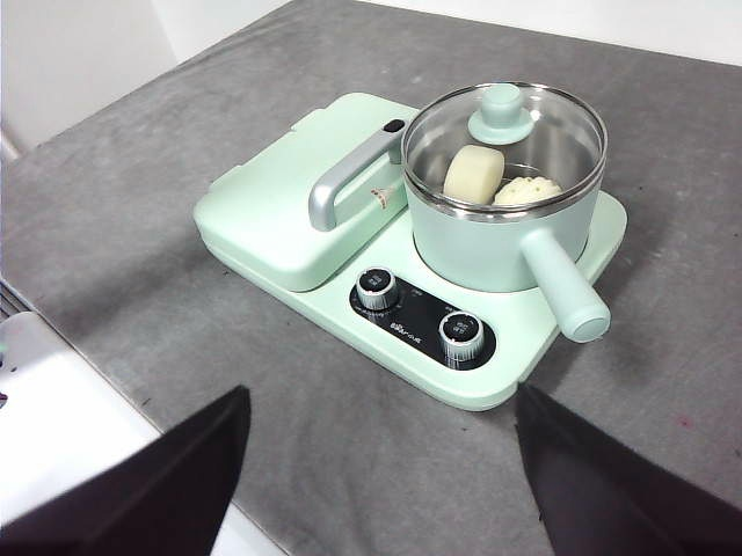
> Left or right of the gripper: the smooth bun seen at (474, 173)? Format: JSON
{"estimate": "right"}
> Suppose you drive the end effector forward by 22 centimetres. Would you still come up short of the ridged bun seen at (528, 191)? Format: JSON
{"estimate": true}
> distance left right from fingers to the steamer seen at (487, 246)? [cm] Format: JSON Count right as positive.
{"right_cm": 7.9}
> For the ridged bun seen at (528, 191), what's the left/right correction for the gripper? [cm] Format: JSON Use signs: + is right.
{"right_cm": 11.3}
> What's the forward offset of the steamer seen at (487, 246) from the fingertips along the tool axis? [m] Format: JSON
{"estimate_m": 0.265}
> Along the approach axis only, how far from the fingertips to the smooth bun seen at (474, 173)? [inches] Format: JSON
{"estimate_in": 12.7}
